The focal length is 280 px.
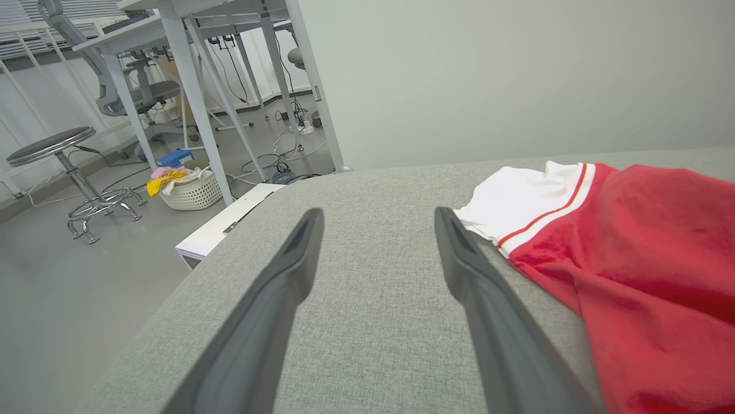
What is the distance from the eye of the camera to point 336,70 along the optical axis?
61.6 centimetres

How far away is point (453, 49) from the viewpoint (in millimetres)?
532

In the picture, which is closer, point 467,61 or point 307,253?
point 307,253

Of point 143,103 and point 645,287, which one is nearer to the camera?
point 645,287

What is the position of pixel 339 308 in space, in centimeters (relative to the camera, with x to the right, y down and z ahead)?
(-2.3, 9.3, 23.4)

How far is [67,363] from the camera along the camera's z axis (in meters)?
0.707

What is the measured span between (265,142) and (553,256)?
2.058 metres

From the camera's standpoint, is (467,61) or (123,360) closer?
(123,360)

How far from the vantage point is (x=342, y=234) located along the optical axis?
314 mm

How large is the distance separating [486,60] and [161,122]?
306.0cm

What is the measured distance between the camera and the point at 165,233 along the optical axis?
3.871 ft

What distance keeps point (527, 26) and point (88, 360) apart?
1282mm

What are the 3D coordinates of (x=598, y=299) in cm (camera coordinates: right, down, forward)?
(14.2, 6.2, 16.5)

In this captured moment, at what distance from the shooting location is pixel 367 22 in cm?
54.3

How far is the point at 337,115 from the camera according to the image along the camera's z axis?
67.9cm

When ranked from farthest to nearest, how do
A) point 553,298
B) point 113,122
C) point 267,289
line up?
point 113,122
point 553,298
point 267,289

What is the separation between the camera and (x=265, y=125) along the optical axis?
246.0 centimetres

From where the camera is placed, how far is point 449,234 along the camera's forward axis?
8.8 centimetres

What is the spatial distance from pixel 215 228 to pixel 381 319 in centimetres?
71.6

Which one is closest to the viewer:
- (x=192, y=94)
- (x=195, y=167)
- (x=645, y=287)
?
(x=645, y=287)

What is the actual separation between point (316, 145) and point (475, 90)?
4.382ft

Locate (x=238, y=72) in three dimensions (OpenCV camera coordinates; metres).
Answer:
(-1.215, -1.199, 2.639)

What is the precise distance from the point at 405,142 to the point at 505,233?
0.463 m
